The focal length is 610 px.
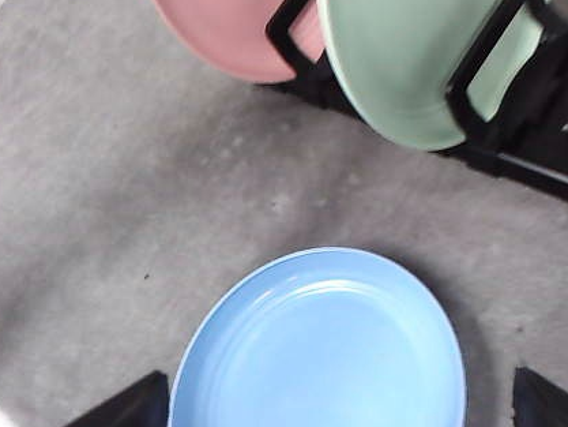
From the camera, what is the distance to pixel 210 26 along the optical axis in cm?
48.4

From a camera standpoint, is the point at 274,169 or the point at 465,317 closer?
the point at 465,317

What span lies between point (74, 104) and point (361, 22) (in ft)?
1.337

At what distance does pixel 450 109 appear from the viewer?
1.260 feet

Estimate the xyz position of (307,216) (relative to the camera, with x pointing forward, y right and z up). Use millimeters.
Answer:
(471, 18, -2)

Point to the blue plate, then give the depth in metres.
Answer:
(319,405), 0.383 metres

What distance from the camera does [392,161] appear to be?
18.01 inches

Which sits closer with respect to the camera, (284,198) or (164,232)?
(284,198)

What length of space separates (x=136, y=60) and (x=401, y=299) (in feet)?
1.360

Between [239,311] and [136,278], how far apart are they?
12.8 centimetres

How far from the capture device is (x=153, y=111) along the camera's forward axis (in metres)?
0.610

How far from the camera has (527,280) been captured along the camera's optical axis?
37.0 centimetres

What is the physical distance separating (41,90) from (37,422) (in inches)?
14.62

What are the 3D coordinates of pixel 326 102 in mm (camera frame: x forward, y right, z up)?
(507, 35, 90)

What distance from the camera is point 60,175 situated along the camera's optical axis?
626mm

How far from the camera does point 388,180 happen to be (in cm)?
45.1

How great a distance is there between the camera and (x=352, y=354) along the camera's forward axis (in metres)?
0.385

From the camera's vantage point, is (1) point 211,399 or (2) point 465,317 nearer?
(2) point 465,317
